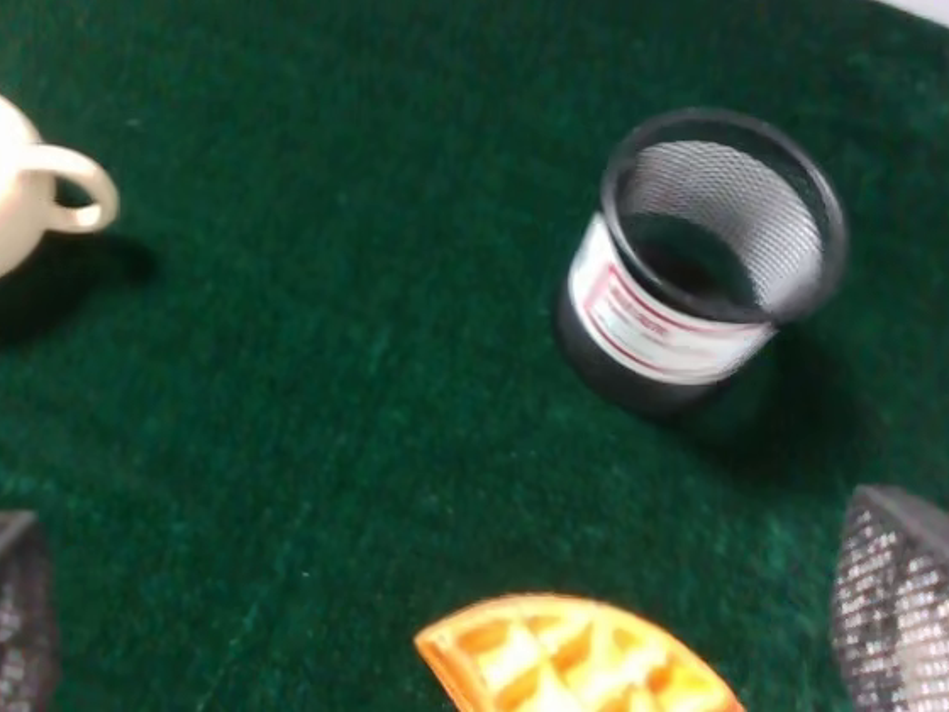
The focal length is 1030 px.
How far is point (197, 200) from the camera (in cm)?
45.2
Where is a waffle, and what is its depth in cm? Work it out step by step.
Location: (532, 651)
Edges: (419, 653), (693, 653)
Size in the image = 693 - 419 = 274 px
Physical size ≈ 9.5 cm
Depth = focal length · physical size / size in the image = 1030 · 9.5 / 274 = 35.7 cm
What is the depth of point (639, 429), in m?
0.431
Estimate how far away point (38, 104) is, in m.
0.463
